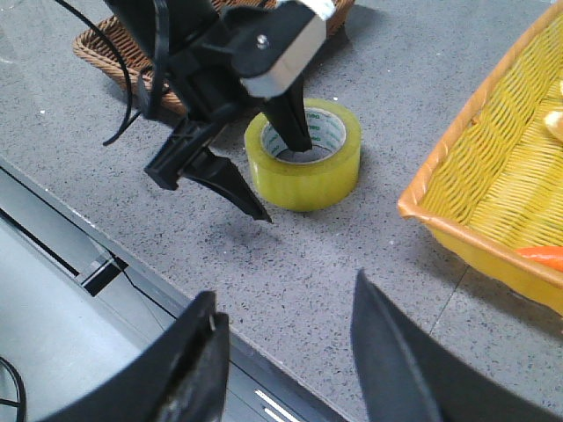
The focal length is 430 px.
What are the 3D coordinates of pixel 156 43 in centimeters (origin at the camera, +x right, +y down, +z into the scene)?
(-7.4, -9.5, 26.3)

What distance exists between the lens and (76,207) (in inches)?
17.09

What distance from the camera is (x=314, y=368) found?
1.020 ft

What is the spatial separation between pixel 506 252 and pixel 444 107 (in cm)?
26.3

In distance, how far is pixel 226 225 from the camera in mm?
404

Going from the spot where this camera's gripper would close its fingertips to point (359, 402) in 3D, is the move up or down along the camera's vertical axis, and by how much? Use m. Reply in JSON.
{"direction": "down", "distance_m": 0.104}

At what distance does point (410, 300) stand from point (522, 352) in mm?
81

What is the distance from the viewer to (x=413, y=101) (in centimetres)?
49.8

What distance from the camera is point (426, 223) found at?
0.948ft

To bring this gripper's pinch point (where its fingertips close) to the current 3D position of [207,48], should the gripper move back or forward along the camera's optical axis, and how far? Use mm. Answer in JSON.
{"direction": "forward", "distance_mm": 145}

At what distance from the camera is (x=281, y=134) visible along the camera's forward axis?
367 mm

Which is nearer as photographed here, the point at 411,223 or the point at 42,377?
the point at 411,223

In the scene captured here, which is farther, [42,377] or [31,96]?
[42,377]

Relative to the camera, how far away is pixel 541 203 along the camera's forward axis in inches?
14.68

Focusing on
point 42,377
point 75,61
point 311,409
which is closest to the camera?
point 311,409

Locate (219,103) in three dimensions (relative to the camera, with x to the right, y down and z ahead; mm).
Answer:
(-40, -66, 292)

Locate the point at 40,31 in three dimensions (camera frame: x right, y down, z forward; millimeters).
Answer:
(-377, -268, 691)

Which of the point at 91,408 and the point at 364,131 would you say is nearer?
the point at 91,408

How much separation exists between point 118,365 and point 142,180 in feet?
3.047

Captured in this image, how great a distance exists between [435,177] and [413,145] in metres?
0.132

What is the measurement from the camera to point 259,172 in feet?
1.301

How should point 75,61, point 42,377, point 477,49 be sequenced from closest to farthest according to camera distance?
point 477,49, point 75,61, point 42,377

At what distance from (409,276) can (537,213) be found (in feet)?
0.403

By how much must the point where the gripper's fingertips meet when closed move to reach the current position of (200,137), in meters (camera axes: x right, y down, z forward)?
(-0.057, -0.076, 0.184)

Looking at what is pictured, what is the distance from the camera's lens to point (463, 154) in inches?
14.13

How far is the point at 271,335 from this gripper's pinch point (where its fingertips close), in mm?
225

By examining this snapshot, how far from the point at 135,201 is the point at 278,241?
154 mm
